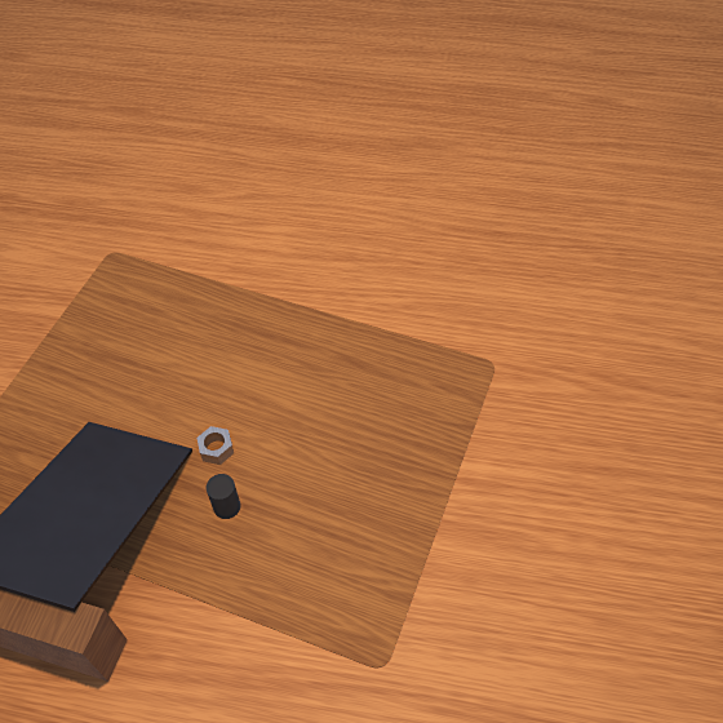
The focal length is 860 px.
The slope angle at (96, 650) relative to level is 90°.
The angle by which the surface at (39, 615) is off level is 0°.
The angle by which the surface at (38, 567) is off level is 22°.
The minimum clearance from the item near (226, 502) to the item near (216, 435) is 27 millimeters.
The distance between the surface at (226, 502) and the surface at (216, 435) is 73 millimeters.
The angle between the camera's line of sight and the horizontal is 54°.
